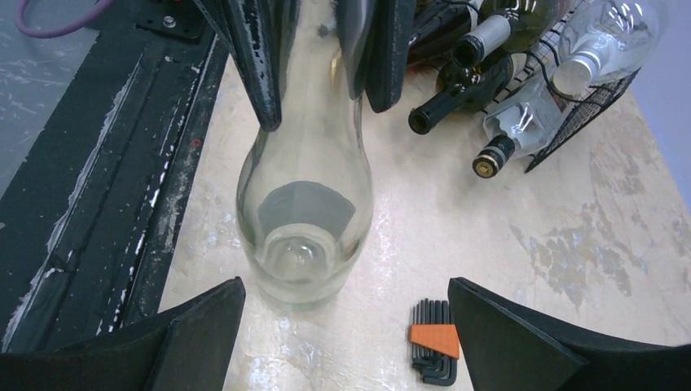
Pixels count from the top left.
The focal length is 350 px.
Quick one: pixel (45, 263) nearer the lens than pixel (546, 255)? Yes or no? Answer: Yes
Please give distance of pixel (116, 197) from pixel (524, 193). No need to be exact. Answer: 46 cm
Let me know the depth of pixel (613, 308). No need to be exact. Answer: 42 cm
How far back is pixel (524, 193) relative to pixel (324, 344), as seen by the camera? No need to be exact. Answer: 15 cm
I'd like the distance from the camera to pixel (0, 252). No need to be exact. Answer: 27 cm
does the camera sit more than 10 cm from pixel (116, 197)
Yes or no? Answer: Yes
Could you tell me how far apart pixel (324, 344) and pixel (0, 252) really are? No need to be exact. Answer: 27 cm
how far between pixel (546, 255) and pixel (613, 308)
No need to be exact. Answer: 10 cm
